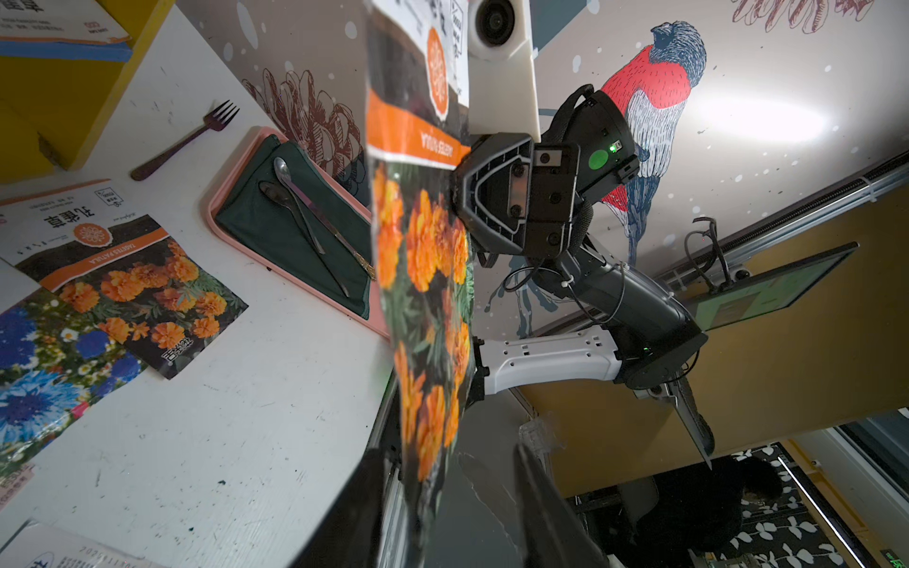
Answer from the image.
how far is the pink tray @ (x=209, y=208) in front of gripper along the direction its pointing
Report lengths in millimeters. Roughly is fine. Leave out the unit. 319
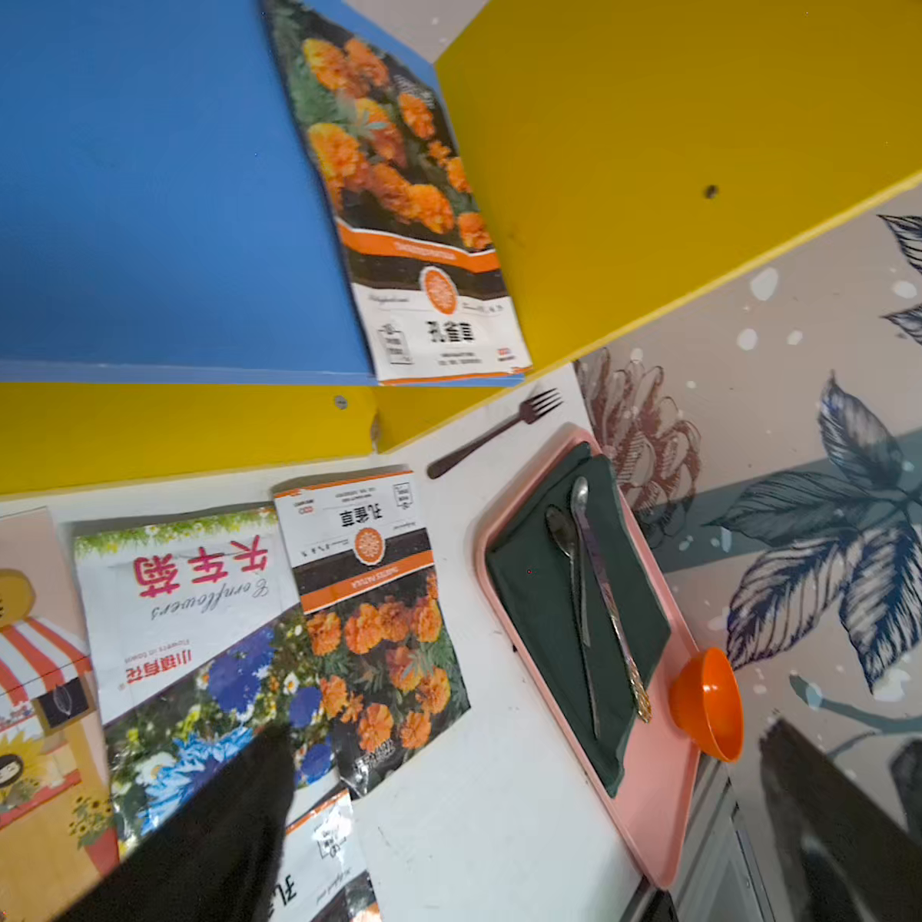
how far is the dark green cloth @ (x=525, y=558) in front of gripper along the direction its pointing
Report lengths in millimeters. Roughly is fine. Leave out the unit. 318
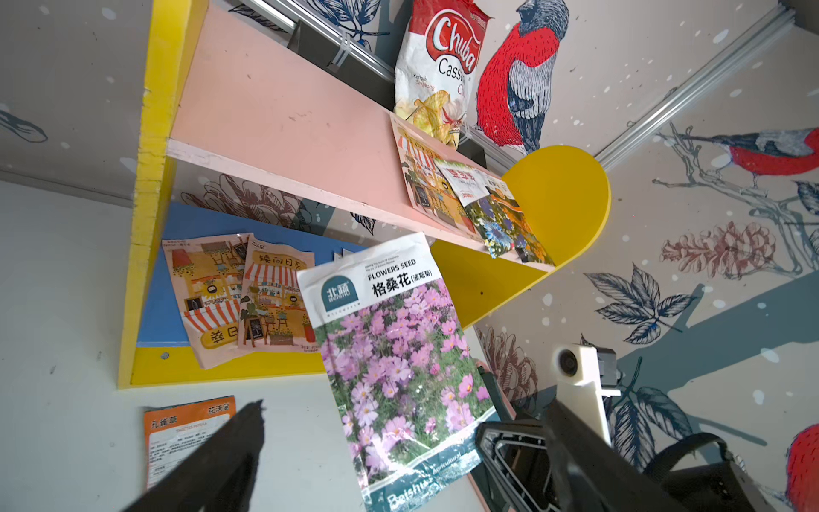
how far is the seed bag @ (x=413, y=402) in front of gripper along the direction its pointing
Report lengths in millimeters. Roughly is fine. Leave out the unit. 72
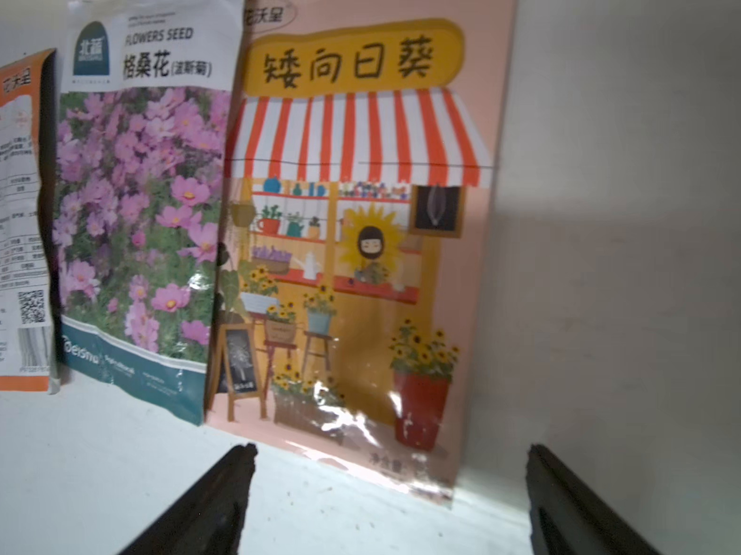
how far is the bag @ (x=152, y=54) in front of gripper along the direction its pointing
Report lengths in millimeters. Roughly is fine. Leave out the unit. 95
